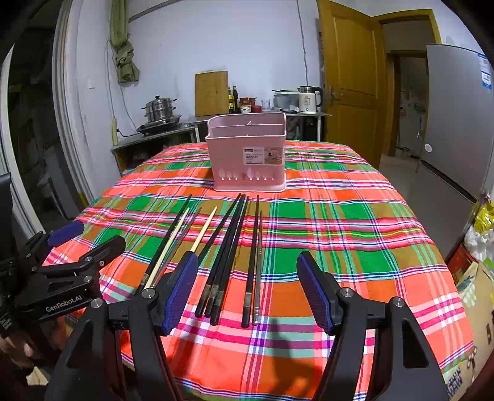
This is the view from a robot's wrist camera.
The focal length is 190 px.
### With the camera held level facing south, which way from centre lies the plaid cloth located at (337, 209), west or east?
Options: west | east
west

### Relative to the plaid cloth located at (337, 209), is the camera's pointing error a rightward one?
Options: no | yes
no

